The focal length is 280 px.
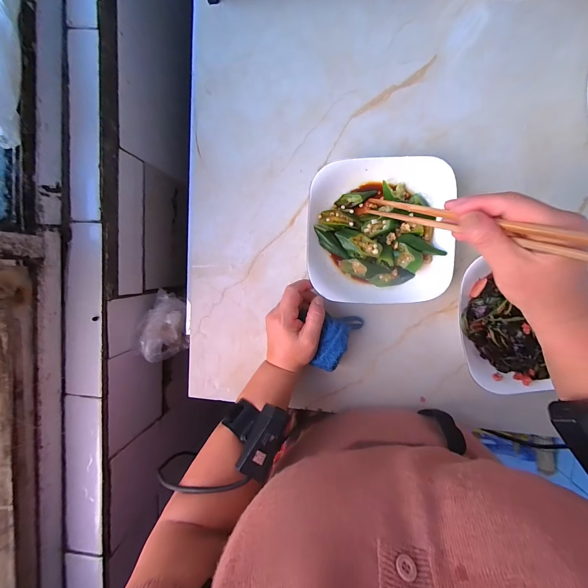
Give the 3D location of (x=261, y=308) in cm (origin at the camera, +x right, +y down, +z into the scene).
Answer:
(-4.9, 2.2, 40.8)

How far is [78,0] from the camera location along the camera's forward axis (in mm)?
352

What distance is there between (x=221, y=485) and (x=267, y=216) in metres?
0.33

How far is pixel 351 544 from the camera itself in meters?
0.17

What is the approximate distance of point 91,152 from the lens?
38.7 centimetres

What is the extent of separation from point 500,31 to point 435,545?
52.9cm

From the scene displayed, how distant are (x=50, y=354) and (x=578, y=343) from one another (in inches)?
21.45

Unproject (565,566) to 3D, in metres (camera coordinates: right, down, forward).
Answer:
(0.142, 0.142, 0.144)

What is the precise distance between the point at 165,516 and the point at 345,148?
1.543ft

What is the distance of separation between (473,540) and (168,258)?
519mm

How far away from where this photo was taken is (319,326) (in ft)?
1.11

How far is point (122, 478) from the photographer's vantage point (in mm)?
427

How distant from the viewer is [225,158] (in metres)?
0.38

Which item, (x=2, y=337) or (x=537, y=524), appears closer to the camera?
(x=537, y=524)

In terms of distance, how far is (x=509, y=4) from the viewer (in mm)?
334

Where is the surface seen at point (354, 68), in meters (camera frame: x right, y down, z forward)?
(0.079, -0.297, 0.364)

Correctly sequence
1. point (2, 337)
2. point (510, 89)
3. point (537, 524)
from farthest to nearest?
point (510, 89), point (2, 337), point (537, 524)

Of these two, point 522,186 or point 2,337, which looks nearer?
point 2,337

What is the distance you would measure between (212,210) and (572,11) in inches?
19.36

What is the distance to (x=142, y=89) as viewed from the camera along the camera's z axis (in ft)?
1.36

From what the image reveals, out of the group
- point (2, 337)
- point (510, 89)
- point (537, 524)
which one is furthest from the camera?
point (510, 89)

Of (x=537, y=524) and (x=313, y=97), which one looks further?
(x=313, y=97)

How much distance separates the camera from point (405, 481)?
0.20 m
